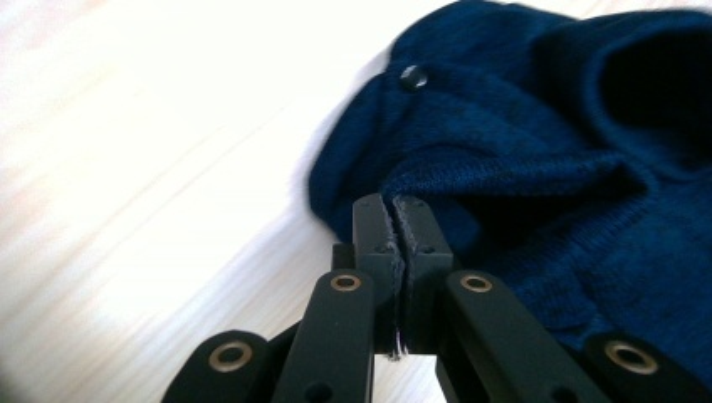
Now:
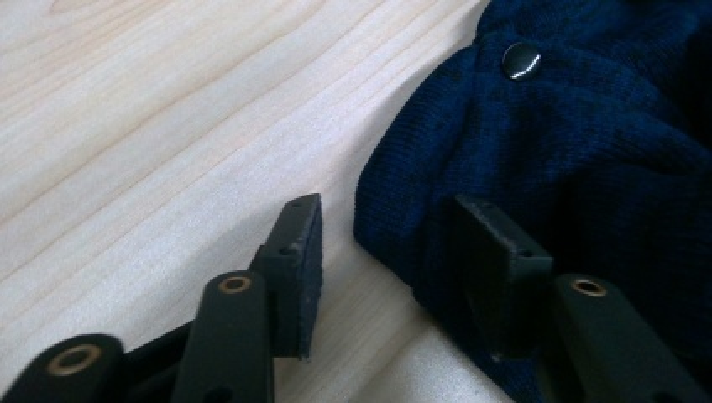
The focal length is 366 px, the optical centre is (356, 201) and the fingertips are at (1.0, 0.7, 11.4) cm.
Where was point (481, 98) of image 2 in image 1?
[385, 111]
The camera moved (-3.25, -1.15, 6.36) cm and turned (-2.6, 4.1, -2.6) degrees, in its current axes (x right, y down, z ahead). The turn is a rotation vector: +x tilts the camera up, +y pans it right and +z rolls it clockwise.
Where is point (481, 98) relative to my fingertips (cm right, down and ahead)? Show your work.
Same point in image 1: (385, 111)
Lens distortion: small
With the camera's turn undone = (385, 111) rotated by (2.6, -4.1, 2.6) degrees = (363, 94)
Parallax in x = 363 - 481 = -118 px
Pixels from centre = 363 - 356 = 7 px
Depth = (focal length * move right - pixels from centre * move ahead) / parallax = (366 * (-3.25) - 7 * 6.36) / (-118) = (-1189.5 - 44.52) / (-118) = -1234.02 / (-118) = 10.5 cm
Right of the camera = (x - centre x) * depth / focal length = (481 - 356) * 10.5 / 366 = 3.6 cm
Down from the camera = (y - centre y) * depth / focal length = (98 - 201) * 10.5 / 366 = -3.0 cm
From the fingertips = (right, down, depth) - fingertips = (3.6, -3.0, 10.5) - (1.0, 0.7, 11.4) = (2.6, -3.7, -0.9) cm
Between the fingers? no
